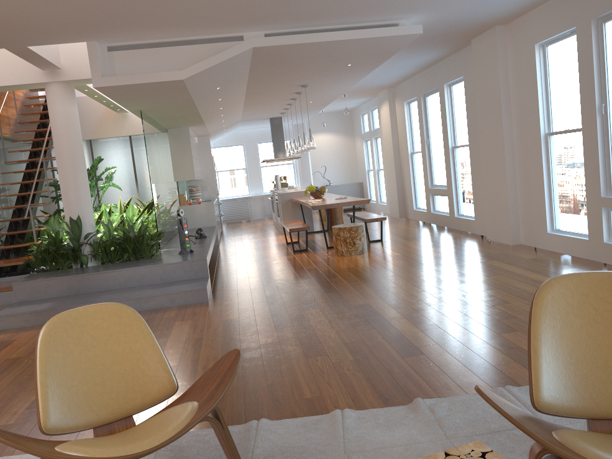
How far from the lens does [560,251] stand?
615cm

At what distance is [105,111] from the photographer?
10.6 meters

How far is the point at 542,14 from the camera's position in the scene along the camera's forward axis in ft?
19.4

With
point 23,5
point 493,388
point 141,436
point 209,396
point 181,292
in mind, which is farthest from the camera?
point 181,292

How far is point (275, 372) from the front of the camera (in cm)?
344

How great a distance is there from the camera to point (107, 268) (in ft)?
20.8

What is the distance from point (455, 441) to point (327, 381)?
996mm

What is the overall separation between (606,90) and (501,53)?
71.6 inches

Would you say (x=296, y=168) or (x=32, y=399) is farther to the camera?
(x=296, y=168)

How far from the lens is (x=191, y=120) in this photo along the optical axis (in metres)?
9.21

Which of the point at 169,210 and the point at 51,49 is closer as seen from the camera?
the point at 51,49

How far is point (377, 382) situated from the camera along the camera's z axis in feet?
10.2

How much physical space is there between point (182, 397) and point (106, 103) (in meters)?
7.98

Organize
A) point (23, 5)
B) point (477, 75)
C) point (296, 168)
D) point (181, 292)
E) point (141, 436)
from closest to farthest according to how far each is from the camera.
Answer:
point (141, 436), point (23, 5), point (181, 292), point (477, 75), point (296, 168)

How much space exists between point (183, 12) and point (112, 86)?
120 centimetres

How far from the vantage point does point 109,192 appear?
35.5 feet

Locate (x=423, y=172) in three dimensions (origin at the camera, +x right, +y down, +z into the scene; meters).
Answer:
(2.18, -1.05, 10.20)

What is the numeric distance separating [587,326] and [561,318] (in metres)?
0.09

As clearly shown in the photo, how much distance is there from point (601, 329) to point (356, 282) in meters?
3.88

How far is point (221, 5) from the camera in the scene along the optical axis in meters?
4.72

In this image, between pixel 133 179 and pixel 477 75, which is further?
pixel 133 179

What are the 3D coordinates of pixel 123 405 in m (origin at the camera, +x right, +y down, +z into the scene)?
(-0.77, 0.74, 2.33)

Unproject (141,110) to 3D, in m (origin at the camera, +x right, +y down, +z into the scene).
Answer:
(-2.19, -1.58, 7.33)
